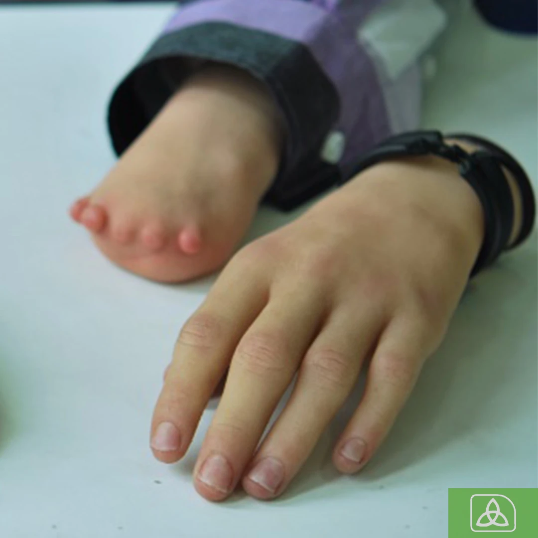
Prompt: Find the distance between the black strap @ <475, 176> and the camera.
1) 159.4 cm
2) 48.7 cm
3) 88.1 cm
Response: 2

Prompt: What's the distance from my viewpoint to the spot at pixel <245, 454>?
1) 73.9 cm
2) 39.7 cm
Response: 2

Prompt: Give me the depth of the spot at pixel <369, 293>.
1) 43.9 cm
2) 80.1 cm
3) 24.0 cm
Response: 1

